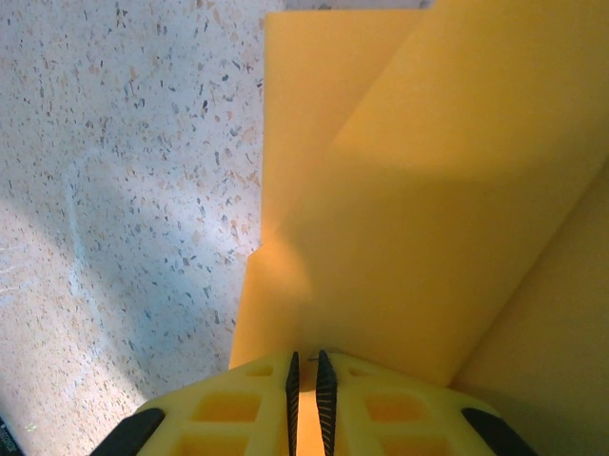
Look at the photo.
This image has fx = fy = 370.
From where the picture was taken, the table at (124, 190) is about 137 mm away.
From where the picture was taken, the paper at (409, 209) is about 69 mm away.
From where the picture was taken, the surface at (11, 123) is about 195 mm away.
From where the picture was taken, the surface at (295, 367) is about 82 mm away.
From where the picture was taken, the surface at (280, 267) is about 92 mm away.
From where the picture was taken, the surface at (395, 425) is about 58 mm away.
